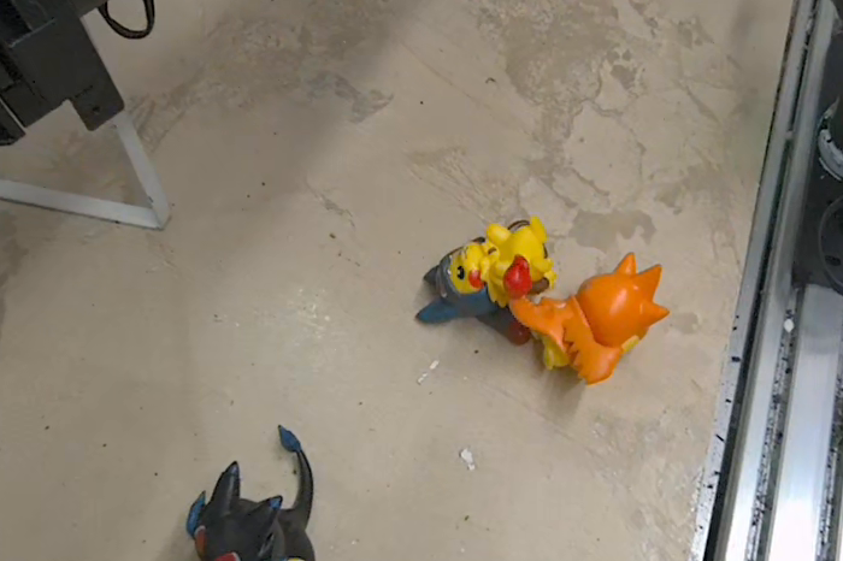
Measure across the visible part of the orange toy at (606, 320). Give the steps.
Real span ~ 5.9 cm
Endpoints: (541, 346), (656, 302)
Span in pixels = sqrt((656 - 541)**2 + (346 - 302)**2) = 123 px
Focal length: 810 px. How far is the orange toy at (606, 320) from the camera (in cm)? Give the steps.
Depth = focal length * real span / span in pixels = 810 * 5.9 / 123 = 38.9 cm
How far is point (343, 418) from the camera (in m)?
0.400
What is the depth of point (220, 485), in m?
0.318
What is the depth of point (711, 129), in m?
0.510
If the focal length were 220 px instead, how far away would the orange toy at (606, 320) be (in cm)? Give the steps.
Depth = focal length * real span / span in pixels = 220 * 5.9 / 123 = 10.6 cm
